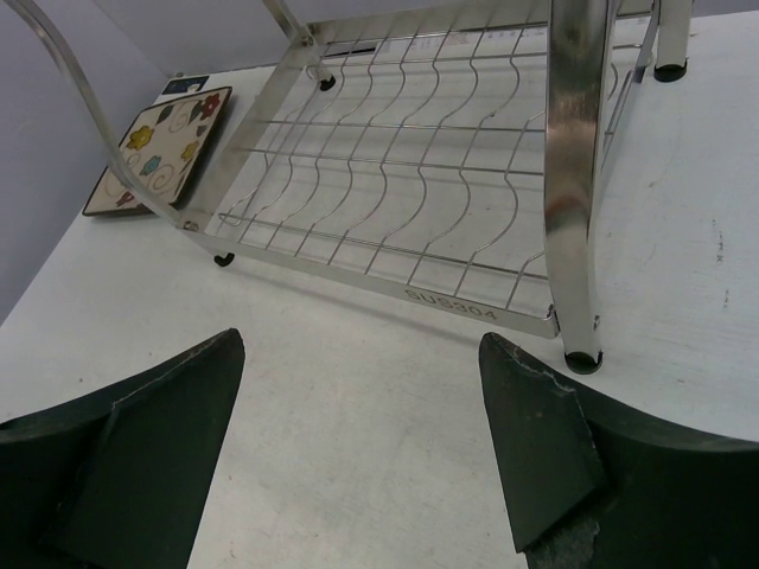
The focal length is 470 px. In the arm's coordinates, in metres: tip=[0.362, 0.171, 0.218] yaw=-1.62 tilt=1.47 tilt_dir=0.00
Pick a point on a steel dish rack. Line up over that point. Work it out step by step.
Steel dish rack: at (420, 157)
Where the gripper would land: (498, 468)
Error right in the picture ~ -0.035 m
Error up in the picture ~ 0.295 m
Picture right, in the arm's axes = (cos(yaw), sin(yaw)) = (cos(-1.62), sin(-1.62)) = (-0.049, -0.999)
Picture up, in the arm's axes = (-sin(yaw), cos(yaw)) = (0.999, -0.049)
Move = error right * picture right + error up * picture up = -0.035 * (-0.049, -0.999) + 0.295 * (0.999, -0.049) = (0.296, 0.021) m
Goal = tip + move = (0.362, 0.171) + (0.296, 0.021) = (0.658, 0.192) m
Distance to move = sqrt(0.296**2 + 0.021**2) = 0.297 m
Lined up before moving (within 0.02 m)? 0.297 >= 0.02, so no
